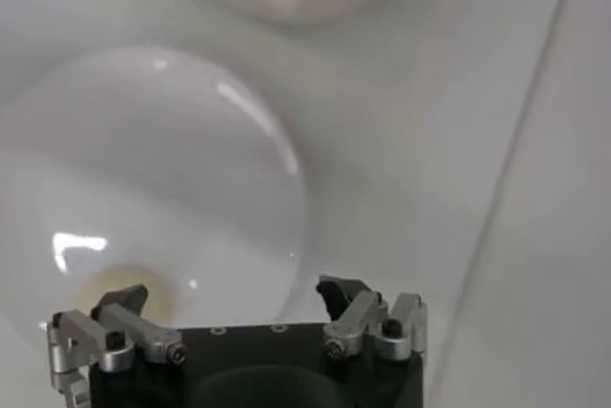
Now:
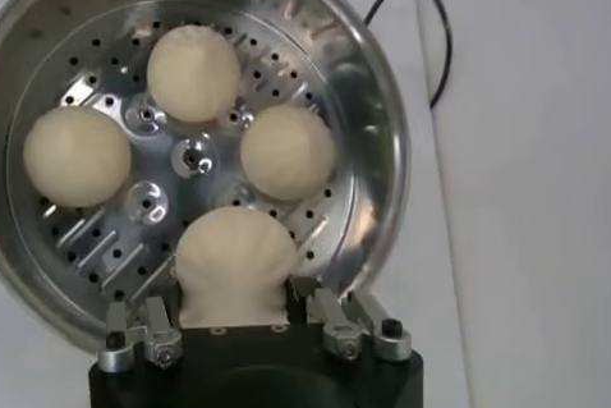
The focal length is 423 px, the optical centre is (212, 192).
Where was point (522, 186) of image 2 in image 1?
out of view
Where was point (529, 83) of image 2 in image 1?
out of view
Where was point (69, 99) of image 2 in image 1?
out of view
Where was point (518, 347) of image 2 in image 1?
[555, 219]
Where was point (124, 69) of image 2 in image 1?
out of view
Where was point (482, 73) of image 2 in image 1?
out of view
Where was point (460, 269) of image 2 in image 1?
[535, 118]
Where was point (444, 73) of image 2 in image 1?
out of view
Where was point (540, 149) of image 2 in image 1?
out of view
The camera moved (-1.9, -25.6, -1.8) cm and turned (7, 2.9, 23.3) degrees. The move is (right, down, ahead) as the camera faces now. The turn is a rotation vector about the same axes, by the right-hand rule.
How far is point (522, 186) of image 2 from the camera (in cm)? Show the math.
In image 1: out of view, so can't triangulate
Estimated depth ≈ 54.0 cm
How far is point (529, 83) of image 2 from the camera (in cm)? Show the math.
In image 1: out of view, so can't triangulate
Estimated depth ≈ 56.3 cm
